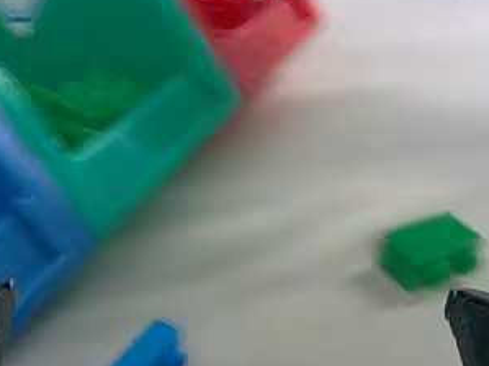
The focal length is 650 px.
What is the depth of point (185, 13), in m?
0.28
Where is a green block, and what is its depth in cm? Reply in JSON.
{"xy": [426, 252], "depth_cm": 23.2}
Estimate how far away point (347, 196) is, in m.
0.27
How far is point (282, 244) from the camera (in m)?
0.25
